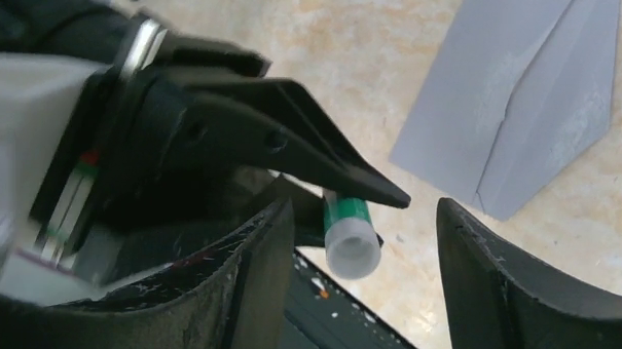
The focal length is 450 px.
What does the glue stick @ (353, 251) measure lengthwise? 3.2 cm
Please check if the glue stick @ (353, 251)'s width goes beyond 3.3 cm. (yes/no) no
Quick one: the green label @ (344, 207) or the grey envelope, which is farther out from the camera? the grey envelope
